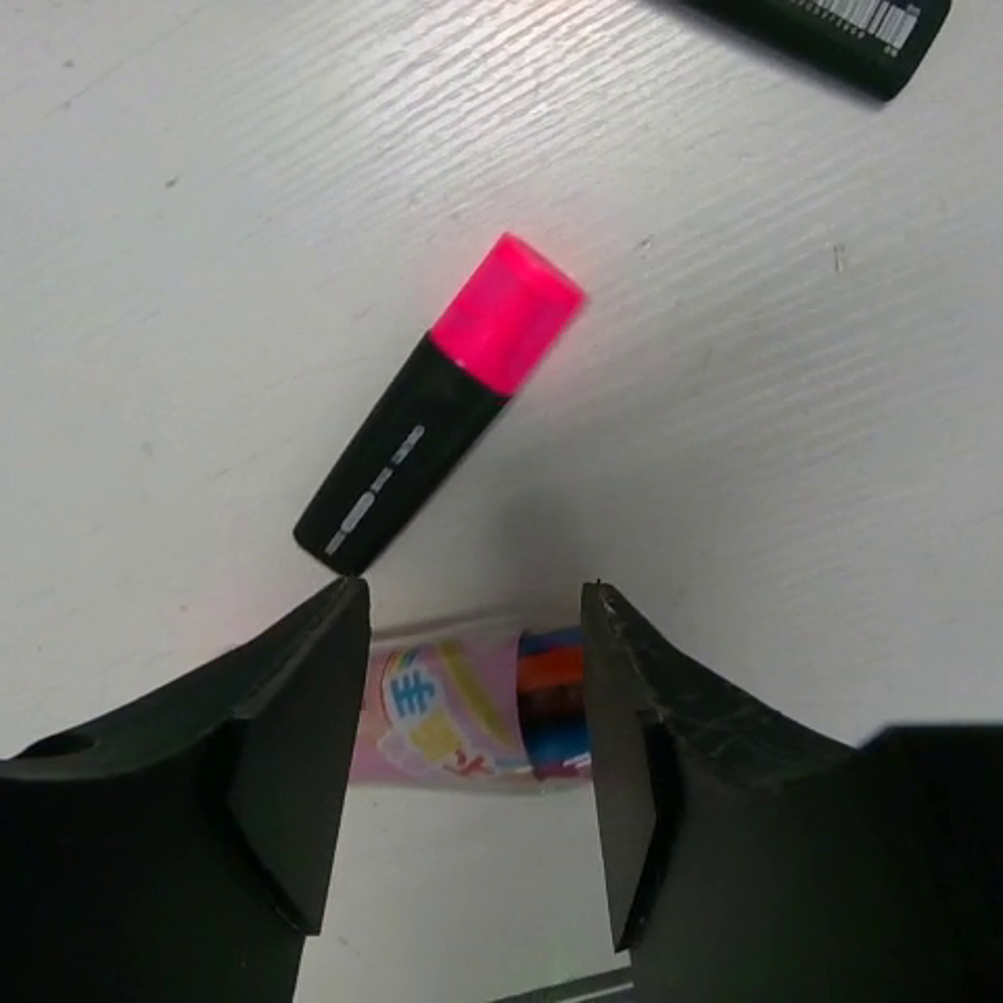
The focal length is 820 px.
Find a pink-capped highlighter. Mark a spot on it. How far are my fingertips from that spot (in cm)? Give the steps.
Where the fingertips would meet: at (470, 601), depth ≈ 14.9 cm
Pink-capped highlighter: at (512, 308), depth ≈ 20.2 cm
Forward = object depth - fingertip depth = 20.2 - 14.9 = 5.3 cm
Right of the fingertips ≈ 0.8 cm
Down from the fingertips ≈ -6.6 cm
Straight-line distance = √(forward² + right² + down²) = √(5.3² + 0.8² + (-6.6)²) = 8.5 cm
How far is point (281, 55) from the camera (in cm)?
20.0
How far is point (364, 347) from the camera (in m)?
0.224
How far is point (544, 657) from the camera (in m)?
0.216
